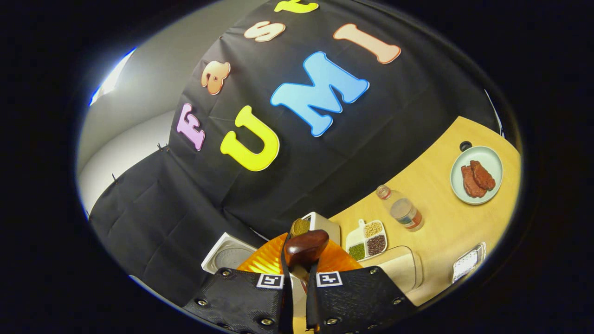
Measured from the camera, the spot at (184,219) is 81.2 cm away.
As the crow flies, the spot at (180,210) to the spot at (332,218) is 104.7 cm.
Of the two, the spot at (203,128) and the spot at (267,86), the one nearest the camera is the spot at (267,86).
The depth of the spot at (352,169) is 64.8 cm.
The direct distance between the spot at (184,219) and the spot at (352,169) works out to 119.7 cm.
